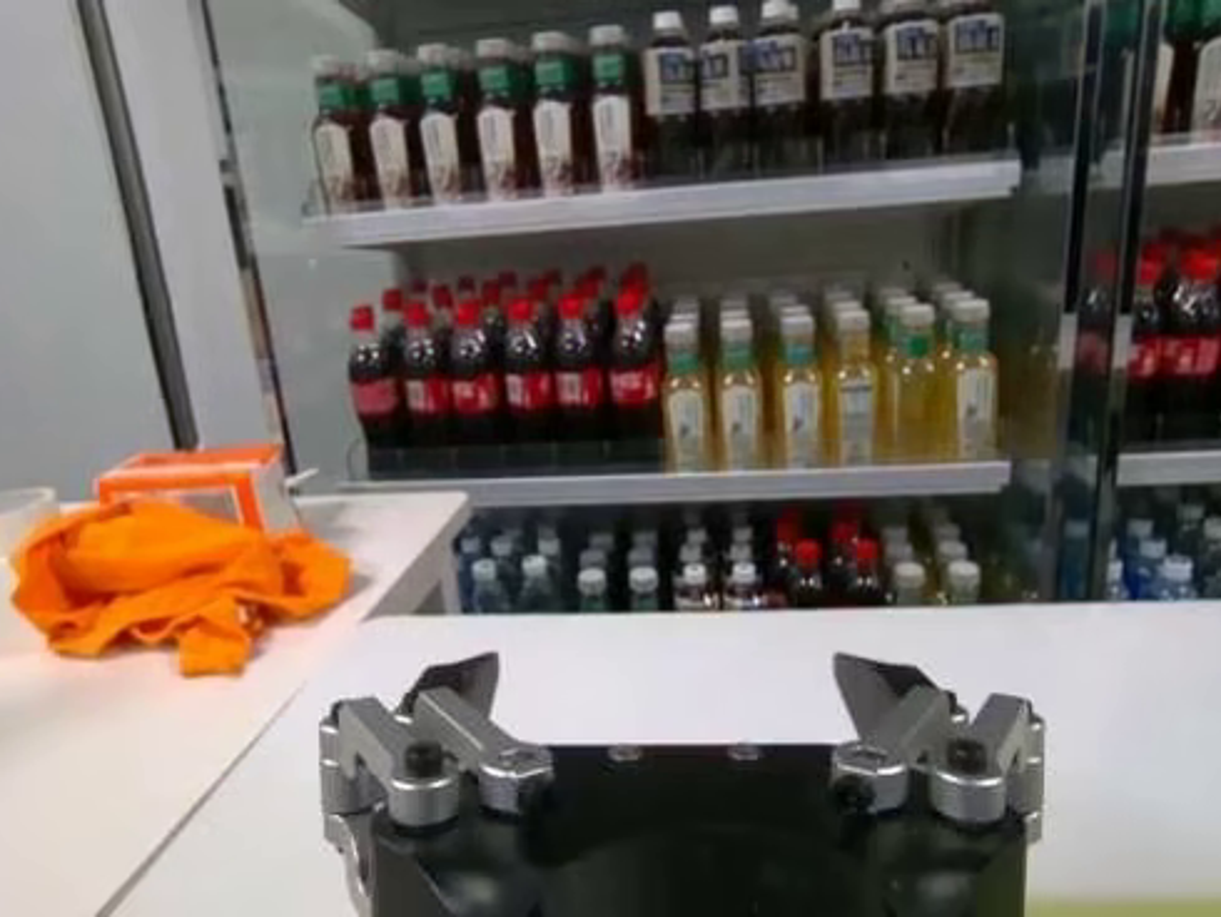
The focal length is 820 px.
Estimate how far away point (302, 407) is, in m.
1.310
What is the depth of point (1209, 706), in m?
0.444
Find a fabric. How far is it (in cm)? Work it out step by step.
Location: (150, 574)
Edge pixels: (11, 561), (323, 611)
Span in pixels = sqrt((323 - 11)^2 + (611 - 561)^2) = 316 px
True span ≈ 23.7 cm
Depth = focal length * true span / span in pixels = 820 * 23.7 / 316 = 61.5 cm
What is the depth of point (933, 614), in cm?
55.4
